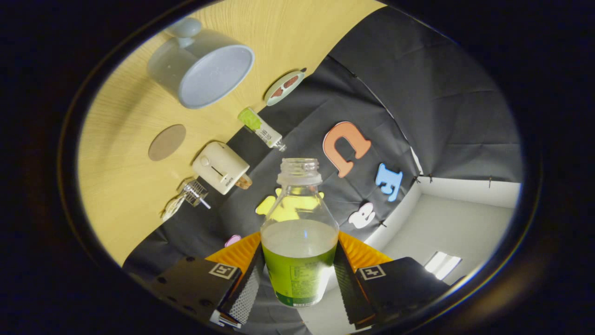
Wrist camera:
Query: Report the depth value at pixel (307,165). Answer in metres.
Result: 0.11 m
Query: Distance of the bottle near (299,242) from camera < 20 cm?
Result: yes
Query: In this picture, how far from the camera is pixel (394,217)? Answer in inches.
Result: 48 in
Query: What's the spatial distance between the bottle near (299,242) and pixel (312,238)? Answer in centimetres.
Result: 1 cm
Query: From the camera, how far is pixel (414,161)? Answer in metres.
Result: 1.07 m
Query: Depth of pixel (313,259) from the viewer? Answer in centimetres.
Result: 9 cm
